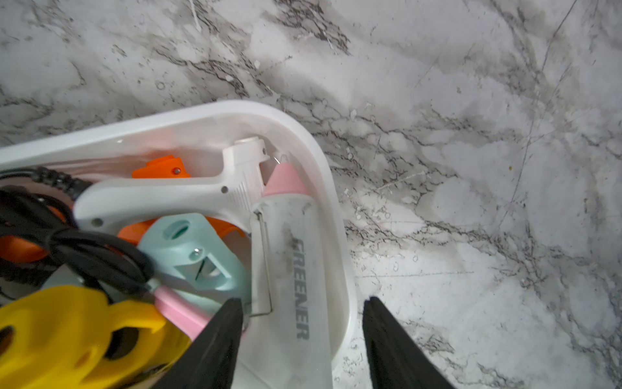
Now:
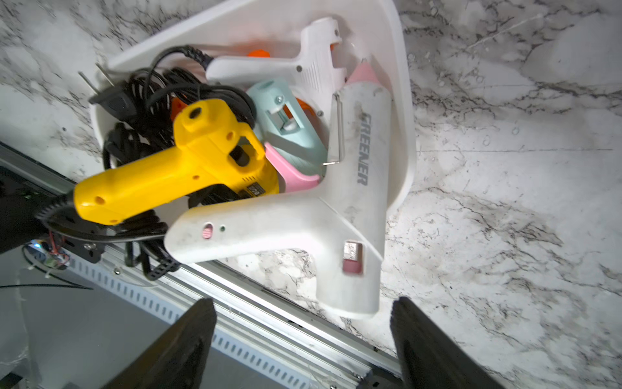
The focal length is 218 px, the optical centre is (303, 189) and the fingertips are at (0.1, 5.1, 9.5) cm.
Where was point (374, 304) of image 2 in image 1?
out of view
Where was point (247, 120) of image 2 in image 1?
[135, 291]
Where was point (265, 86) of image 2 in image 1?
[174, 235]
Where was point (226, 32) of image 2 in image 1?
[116, 148]
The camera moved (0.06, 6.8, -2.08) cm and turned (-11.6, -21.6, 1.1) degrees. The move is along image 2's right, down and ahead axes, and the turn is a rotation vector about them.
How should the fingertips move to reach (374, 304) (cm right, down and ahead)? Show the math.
Same point in image 1: out of view, so can't triangulate
Estimated depth: about 11.8 cm
Right of the camera: about 3.9 cm
Down from the camera: about 5.8 cm
Offset = (right, down, depth) - fingertips = (3.9, 5.8, 11.8) - (0.1, 5.1, 9.5) = (3.8, 0.7, 2.3) cm
Would the fingertips close on that exact spot? no
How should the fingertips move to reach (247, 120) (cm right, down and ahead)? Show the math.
Same point in image 1: (135, 291)
Lens distortion: small
Without the rotation = (135, 291) rotated by (11.6, 21.6, -1.1) degrees = (248, 230)
Shift in y = 230 - 120 = 110 px
Pixels from centre = 230 - 189 = 41 px
Depth = (focal length * move down - pixels from centre * move ahead) / shift = (218 * 6.8 - 41 * (-2.08)) / 110 = (1482.4 - (-85.28)) / 110 = 1567.68 / 110 = 14.3 cm
Right of the camera: about -3.6 cm
Down from the camera: about -4.2 cm
Offset = (right, down, depth) - fingertips = (-3.6, -4.2, 14.3) - (0.1, 5.1, 9.5) = (-3.7, -9.3, 4.8) cm
Would the fingertips close on that exact spot? no
